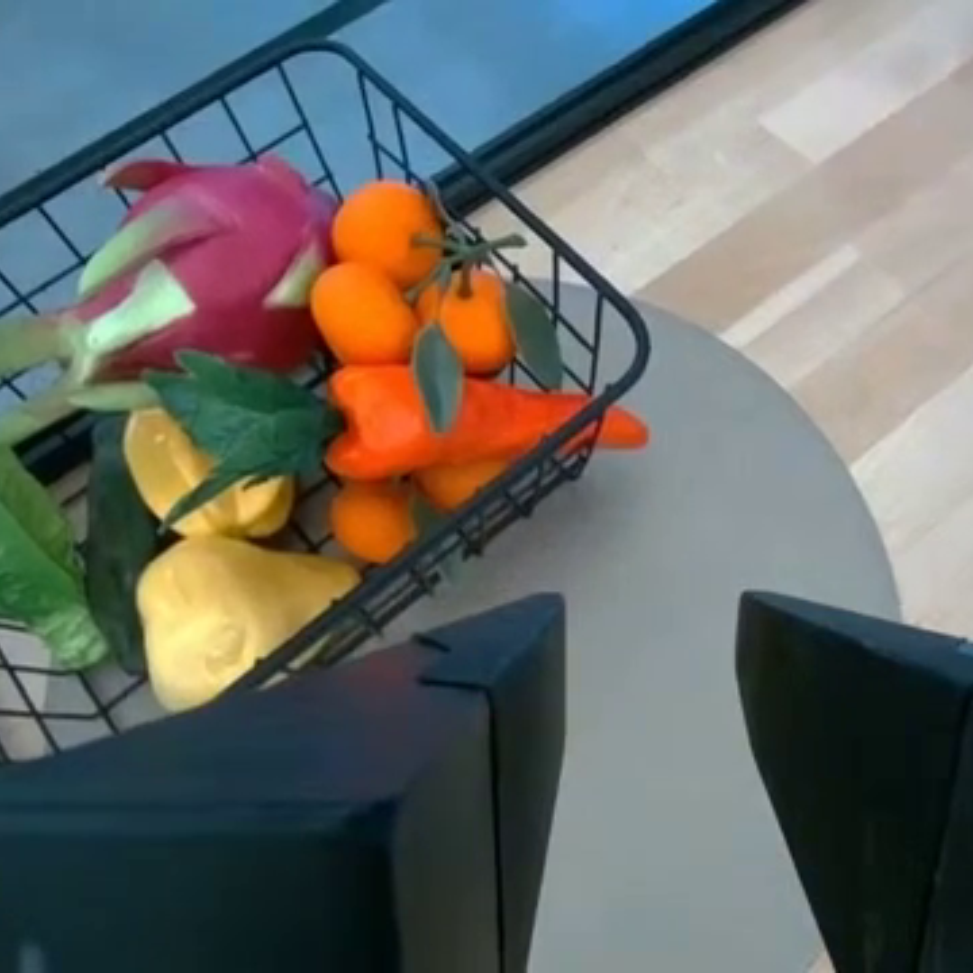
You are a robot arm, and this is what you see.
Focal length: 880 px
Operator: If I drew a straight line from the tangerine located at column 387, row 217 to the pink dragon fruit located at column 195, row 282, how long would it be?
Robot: About 7.4 cm.
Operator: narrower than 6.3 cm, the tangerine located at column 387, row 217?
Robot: Yes.
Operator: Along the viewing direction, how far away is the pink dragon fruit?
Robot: That's 31.1 cm.
